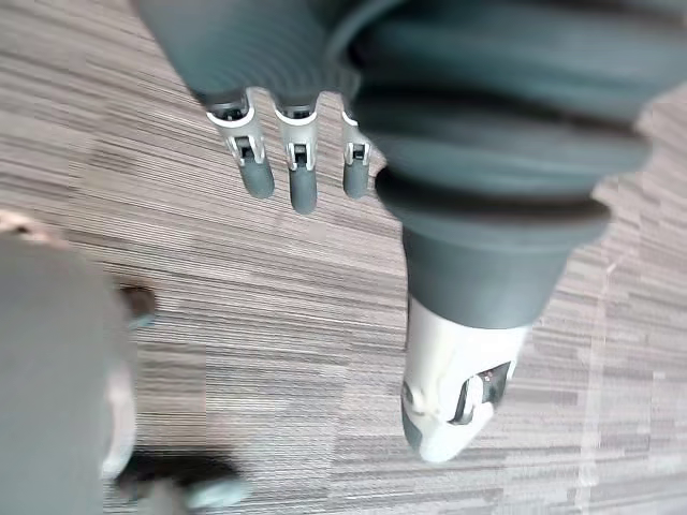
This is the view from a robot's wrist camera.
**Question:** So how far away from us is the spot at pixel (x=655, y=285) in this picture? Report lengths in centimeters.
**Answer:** 94.5 cm

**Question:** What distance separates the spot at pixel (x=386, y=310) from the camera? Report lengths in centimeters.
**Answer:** 65.2 cm

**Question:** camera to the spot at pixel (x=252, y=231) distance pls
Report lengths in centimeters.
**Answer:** 56.4 cm

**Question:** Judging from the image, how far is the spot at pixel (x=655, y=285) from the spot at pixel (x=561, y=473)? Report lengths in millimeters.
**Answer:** 603 mm

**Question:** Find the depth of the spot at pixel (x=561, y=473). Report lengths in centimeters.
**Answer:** 78.9 cm

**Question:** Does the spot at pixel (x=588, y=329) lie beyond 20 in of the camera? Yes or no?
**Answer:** Yes

